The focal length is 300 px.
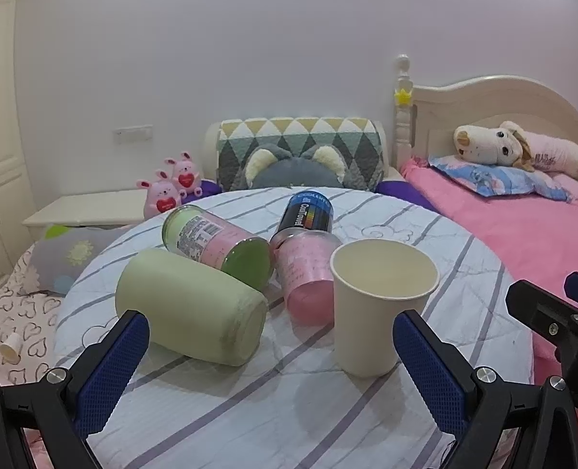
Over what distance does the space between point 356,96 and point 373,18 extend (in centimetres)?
38.7

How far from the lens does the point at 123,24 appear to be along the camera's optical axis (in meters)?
1.00

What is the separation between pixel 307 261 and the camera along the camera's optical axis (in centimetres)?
25.0

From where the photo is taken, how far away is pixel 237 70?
114.3 centimetres

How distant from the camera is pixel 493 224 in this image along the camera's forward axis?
0.74m

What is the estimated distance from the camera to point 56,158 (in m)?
1.32

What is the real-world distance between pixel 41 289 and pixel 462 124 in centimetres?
199.3

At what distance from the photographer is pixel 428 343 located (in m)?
0.09

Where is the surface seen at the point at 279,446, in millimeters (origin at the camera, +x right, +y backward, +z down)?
(-3, -150, 131)

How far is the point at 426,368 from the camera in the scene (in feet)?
0.27

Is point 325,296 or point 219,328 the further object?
point 325,296

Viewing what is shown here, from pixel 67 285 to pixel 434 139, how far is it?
65.78 inches

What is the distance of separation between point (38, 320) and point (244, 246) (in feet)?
3.32

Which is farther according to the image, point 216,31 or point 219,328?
point 216,31

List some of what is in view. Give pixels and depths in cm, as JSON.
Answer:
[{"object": "pale green jar", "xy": [193, 305], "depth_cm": 19.1}, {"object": "white paper cup", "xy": [377, 305], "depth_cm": 15.6}, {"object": "pink bottle", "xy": [305, 276], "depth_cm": 23.8}, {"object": "striped cloth", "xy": [299, 430], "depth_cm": 16.1}, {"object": "dark can", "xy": [306, 211], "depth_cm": 32.8}, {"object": "green-and-pink jar", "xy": [213, 240], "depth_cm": 27.2}]

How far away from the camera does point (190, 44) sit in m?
1.08

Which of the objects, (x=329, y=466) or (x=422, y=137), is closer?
(x=329, y=466)

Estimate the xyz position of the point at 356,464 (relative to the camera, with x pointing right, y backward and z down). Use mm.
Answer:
(43, -135, 138)
